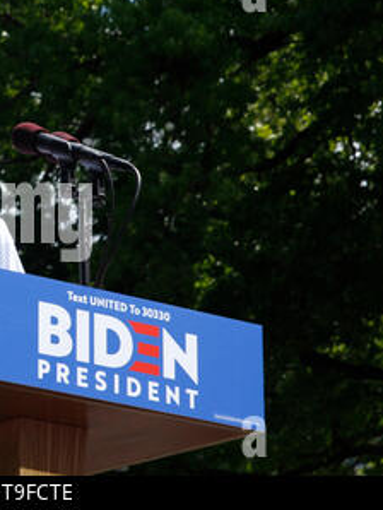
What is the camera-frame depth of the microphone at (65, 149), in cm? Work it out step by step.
Edge pixels: (11, 132), (131, 170)
True size across the line of sight: about 39.2 cm
Size in the image = sqrt((131 - 11)^2 + (170 - 132)^2) = 126 px
Focal length: about 2160 px
Distance = focal length * true size / size in the image = 2160 * 39.2 / 126 = 672.0 cm
